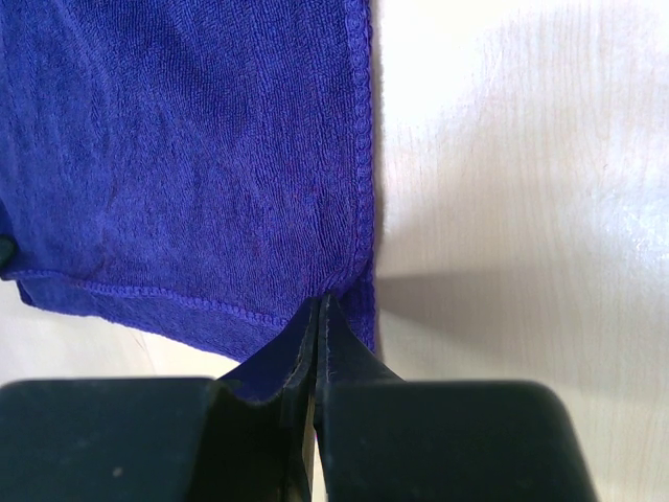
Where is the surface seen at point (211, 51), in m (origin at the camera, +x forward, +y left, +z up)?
(0.144, 0.044, 0.071)

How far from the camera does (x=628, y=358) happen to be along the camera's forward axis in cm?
11.8

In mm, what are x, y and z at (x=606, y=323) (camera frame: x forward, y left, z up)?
(118, -78, -20)

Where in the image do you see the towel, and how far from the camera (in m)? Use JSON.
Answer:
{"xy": [188, 157], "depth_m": 0.168}

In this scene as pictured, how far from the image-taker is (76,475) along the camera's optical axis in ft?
0.097

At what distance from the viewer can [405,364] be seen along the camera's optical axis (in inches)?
6.20

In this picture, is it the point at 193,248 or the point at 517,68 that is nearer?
the point at 517,68

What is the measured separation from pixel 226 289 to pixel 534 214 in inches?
5.15

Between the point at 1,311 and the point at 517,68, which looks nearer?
the point at 517,68

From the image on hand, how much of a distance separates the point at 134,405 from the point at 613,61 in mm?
118

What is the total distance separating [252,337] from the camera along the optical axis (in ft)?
0.632

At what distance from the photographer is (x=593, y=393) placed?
0.417ft

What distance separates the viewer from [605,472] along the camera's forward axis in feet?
0.441

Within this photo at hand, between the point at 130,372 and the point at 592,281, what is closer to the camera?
the point at 592,281

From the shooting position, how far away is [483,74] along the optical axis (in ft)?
0.360

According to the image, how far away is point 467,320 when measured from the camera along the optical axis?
13.8 cm

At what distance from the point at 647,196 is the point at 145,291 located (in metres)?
0.215

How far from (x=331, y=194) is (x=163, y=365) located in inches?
6.71
